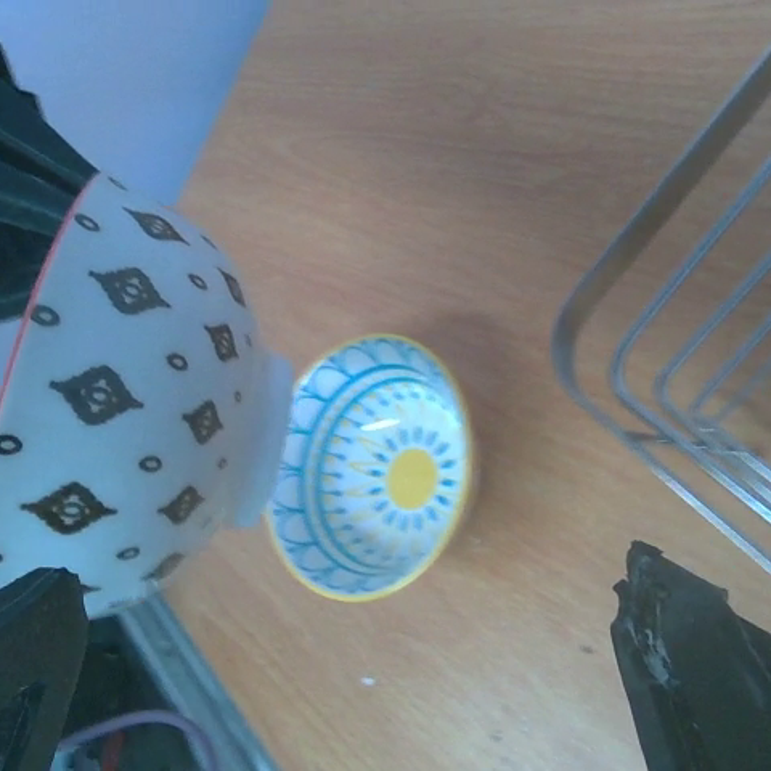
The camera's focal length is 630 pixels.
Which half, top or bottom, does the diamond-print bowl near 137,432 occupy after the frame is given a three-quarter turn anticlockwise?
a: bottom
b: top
b
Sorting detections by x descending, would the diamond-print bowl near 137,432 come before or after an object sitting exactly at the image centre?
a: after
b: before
a
